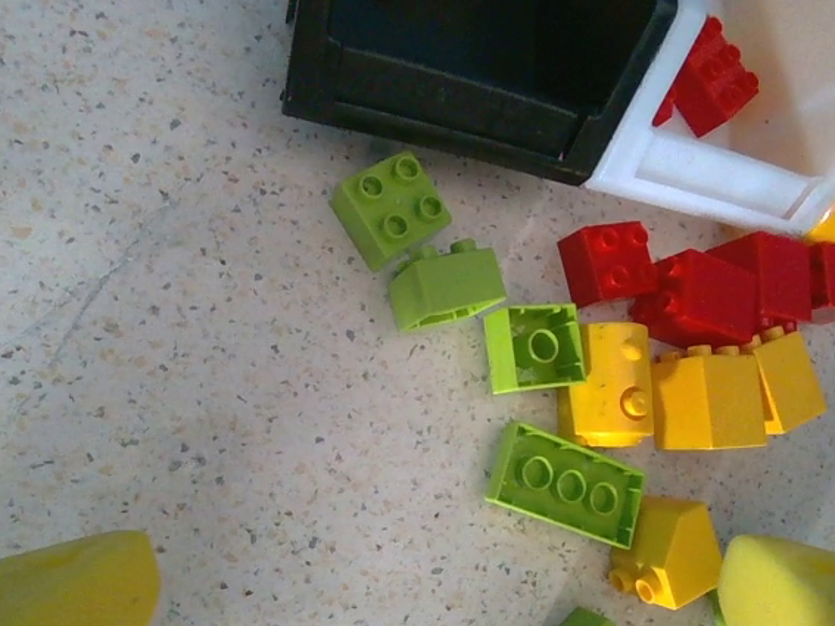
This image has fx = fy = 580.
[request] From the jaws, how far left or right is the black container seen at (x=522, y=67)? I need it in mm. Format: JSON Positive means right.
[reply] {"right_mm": 36}
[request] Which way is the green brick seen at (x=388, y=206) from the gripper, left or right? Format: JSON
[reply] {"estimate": "left"}
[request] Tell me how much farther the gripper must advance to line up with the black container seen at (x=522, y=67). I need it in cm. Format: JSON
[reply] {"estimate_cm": 21.8}
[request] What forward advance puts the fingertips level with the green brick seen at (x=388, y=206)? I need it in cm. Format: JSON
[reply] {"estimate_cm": 13.9}
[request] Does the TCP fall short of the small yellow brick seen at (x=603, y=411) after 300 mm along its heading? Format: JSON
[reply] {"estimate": false}
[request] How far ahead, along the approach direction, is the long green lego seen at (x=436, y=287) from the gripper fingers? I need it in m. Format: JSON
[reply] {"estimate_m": 0.116}
